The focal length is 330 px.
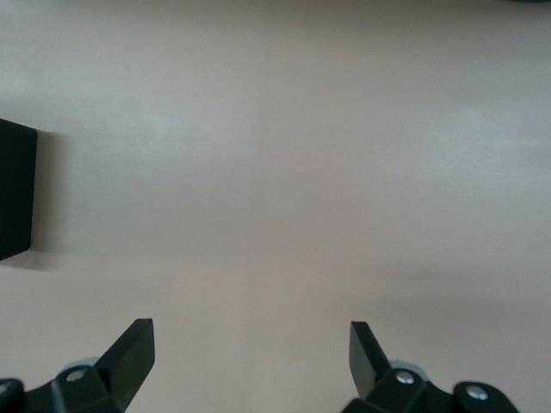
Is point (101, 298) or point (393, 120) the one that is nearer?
point (393, 120)

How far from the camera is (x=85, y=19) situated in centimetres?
57.1

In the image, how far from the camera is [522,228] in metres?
0.572

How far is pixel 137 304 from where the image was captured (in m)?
0.609

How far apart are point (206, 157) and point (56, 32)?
0.340 m

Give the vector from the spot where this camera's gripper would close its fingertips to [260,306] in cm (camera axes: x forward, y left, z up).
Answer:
(43.7, 2.0, -11.9)

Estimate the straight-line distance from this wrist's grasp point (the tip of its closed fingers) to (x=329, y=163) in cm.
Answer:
44.5

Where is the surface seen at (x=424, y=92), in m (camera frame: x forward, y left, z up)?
(0.560, -0.249, 0.195)

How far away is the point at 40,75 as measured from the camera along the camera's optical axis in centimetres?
58.2

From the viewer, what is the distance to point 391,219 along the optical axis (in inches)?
22.81

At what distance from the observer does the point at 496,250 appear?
57.7 cm

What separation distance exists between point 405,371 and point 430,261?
1.728ft

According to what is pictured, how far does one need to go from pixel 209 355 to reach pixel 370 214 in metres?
0.389

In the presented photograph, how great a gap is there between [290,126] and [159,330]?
0.439 meters

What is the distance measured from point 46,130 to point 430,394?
69.8cm

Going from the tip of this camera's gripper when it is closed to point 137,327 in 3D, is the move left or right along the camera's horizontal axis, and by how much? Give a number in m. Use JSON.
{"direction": "left", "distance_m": 0.048}

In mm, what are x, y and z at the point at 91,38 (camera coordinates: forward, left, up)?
(573, 323, 295)

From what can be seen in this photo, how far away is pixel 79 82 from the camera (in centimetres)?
58.0

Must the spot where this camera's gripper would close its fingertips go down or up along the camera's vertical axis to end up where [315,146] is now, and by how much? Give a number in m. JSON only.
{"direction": "up", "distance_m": 0.165}

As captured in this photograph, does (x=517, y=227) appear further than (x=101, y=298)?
No

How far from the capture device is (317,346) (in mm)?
602

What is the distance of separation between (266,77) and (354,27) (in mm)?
168

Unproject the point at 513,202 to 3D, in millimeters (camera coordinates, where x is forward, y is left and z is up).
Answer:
(569, -407, 9)

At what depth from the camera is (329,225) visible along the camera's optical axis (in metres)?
0.584
